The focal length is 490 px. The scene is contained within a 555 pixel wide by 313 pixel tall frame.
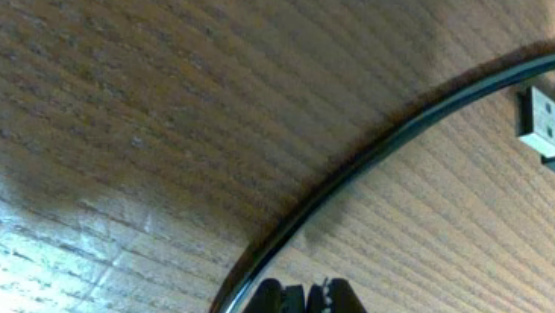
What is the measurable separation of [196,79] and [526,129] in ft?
0.250

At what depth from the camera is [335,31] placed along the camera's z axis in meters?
0.088

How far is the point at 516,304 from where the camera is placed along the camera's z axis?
147mm

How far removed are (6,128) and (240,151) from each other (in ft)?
0.125

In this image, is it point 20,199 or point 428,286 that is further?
point 428,286

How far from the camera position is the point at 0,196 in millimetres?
83

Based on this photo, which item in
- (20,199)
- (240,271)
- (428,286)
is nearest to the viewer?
(20,199)

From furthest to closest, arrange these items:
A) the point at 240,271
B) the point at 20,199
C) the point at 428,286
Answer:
1. the point at 428,286
2. the point at 240,271
3. the point at 20,199

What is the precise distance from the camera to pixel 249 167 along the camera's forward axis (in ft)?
0.312

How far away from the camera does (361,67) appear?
0.093 metres

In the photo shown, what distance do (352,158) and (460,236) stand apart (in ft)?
0.140

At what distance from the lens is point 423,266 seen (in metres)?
0.125

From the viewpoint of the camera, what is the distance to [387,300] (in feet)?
0.412

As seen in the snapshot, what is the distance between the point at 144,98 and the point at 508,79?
77 millimetres

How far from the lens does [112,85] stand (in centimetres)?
8.0

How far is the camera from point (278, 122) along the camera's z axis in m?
0.093

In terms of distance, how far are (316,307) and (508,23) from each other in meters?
0.069

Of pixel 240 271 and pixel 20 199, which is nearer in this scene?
pixel 20 199

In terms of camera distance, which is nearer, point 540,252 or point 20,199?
point 20,199

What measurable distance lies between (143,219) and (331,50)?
0.047 m

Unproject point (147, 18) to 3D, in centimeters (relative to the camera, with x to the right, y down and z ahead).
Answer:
(-2.0, -2.2, 7.7)

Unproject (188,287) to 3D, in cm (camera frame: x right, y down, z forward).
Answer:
(-1.8, 2.7, 10.4)

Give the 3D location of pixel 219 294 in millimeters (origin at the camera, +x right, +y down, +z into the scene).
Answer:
(-12, 29, 107)
